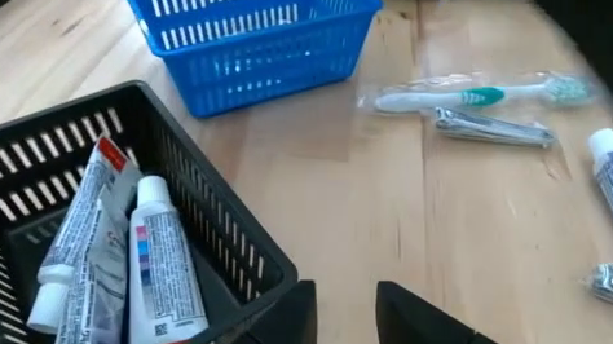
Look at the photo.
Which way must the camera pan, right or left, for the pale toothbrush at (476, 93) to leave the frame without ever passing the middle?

Left

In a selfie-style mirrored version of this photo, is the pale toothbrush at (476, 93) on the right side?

No

